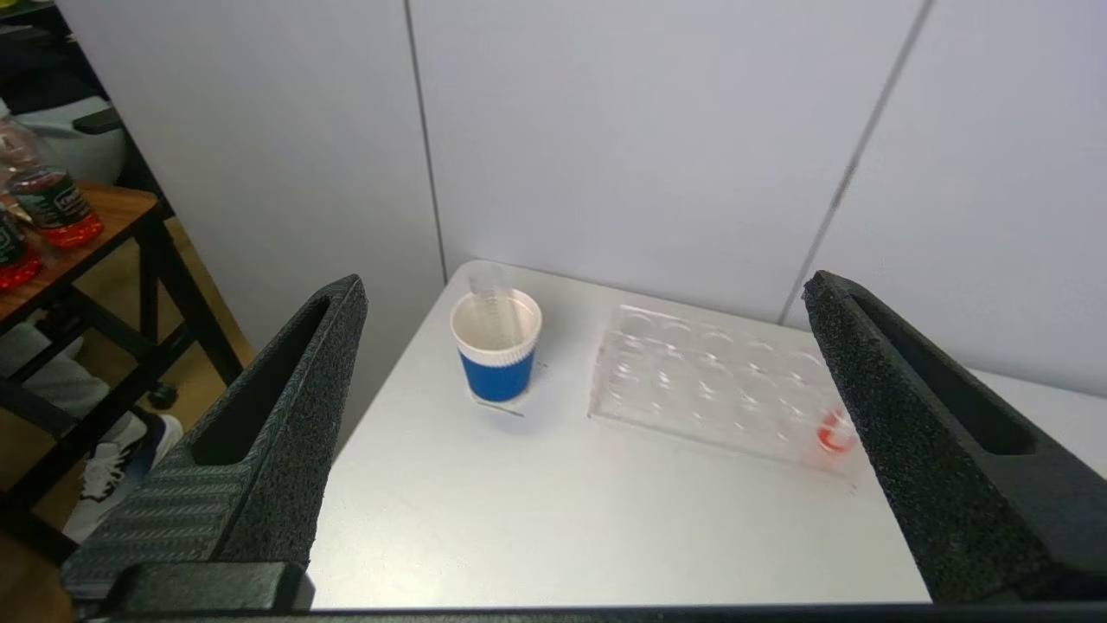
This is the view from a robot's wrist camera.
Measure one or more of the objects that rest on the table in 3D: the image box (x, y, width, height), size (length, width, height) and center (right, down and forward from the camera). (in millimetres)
- blue and white cup: [451, 289, 91, 113], [79, 71, 93], [-54, 45, 527] mm

